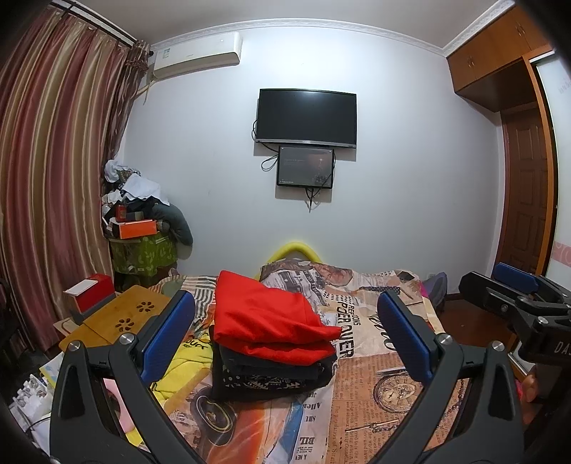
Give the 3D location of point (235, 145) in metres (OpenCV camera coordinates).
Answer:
(-0.396, -0.658, 1.574)

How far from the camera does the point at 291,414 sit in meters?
0.356

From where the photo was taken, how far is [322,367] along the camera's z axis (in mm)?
436

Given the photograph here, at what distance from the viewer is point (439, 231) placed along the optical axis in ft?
5.220

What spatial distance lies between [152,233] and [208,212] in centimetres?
50.5

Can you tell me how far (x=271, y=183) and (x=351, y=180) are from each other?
60.8 cm

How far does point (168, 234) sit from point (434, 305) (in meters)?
2.200

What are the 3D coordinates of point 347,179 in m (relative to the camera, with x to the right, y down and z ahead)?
(0.453, -0.384, 1.571)

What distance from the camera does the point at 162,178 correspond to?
1.648 m

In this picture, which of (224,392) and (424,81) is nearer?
(224,392)

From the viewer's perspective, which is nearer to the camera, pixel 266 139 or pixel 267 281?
pixel 267 281

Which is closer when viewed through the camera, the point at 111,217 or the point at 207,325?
the point at 207,325

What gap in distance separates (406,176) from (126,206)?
2151 millimetres

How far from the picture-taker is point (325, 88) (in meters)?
1.441

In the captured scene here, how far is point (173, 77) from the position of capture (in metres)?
1.481

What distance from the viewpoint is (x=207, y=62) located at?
1.388m

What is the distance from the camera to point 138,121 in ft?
5.139
